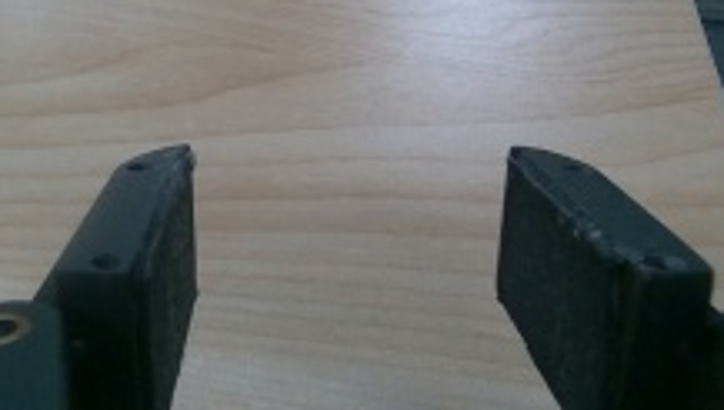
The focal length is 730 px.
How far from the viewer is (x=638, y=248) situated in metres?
0.078

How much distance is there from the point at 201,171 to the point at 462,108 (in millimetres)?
66

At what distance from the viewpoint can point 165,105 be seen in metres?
0.176

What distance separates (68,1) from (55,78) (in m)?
0.033

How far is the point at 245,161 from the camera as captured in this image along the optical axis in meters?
0.167

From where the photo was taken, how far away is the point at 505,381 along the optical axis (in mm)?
140

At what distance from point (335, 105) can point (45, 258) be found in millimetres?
77

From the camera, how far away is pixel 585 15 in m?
0.208

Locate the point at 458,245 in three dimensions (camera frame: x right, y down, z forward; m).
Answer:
(0.020, 0.008, 0.158)

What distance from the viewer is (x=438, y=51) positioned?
195 millimetres

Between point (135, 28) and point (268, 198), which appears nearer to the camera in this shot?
point (268, 198)

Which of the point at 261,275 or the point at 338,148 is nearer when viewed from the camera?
the point at 261,275

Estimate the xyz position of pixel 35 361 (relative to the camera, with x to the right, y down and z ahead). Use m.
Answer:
(-0.028, 0.014, 0.061)

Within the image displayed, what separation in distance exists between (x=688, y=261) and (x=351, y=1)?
15.0 cm

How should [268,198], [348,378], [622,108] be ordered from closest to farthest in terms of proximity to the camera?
[348,378] → [268,198] → [622,108]

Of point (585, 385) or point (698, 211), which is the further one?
point (698, 211)

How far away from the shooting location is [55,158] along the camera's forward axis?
0.164 metres

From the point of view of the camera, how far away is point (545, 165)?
10.0 cm

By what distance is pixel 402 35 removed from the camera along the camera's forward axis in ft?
0.650

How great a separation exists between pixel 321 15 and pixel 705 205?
10.7 cm

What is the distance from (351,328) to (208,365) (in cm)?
2.9

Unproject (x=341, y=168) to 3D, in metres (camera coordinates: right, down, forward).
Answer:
(-0.005, -0.009, 0.168)

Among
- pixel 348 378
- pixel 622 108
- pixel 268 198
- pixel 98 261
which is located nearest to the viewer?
pixel 98 261
